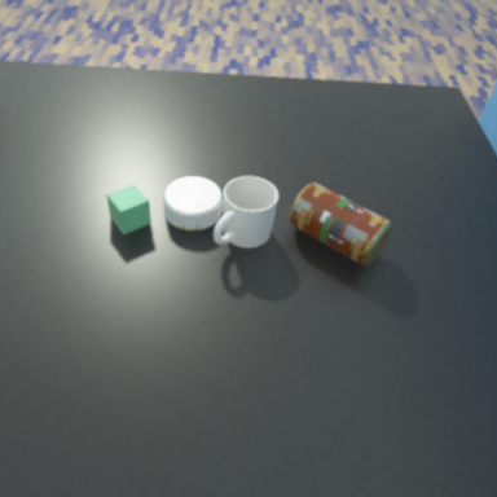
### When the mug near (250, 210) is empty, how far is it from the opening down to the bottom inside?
about 6.4 centimetres

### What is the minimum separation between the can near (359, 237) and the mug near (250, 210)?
about 2.2 centimetres

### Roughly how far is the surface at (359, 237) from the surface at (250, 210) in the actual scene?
about 16.5 centimetres

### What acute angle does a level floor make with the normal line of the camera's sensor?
about 46°

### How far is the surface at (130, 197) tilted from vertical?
about 90°

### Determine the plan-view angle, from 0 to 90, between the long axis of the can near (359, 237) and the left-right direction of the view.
about 38°

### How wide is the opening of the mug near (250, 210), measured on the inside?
about 6.8 centimetres

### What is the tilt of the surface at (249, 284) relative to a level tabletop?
about 0°

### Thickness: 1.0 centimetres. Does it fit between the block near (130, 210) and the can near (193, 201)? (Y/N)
Y

